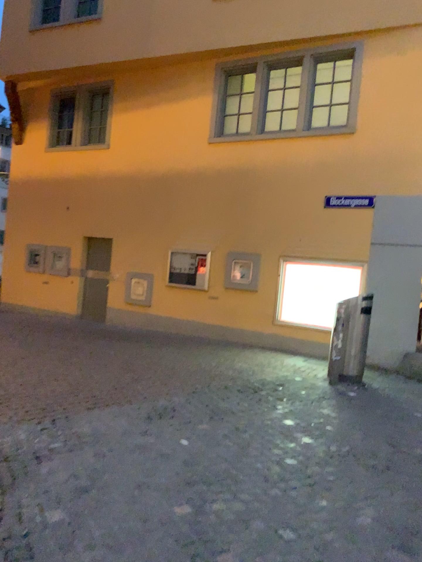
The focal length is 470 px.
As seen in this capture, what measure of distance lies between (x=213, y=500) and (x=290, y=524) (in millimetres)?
452

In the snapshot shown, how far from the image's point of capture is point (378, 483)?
10.4 feet

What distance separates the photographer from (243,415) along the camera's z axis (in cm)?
441

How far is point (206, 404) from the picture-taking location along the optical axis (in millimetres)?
4645

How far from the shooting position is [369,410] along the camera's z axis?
4.98m

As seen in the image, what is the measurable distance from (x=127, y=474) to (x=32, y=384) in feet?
7.30

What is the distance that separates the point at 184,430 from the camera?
152 inches

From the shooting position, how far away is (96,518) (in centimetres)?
243

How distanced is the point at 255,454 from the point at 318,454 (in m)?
0.52

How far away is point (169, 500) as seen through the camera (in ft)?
8.75

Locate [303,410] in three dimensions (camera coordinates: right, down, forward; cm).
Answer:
(94, 137, 472)

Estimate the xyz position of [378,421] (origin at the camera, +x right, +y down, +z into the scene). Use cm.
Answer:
(166, 145, 461)

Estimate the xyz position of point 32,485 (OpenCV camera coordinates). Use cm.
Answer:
(-103, 123, 272)

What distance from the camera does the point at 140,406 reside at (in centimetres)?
440

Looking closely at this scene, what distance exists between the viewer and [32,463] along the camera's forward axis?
3014 millimetres
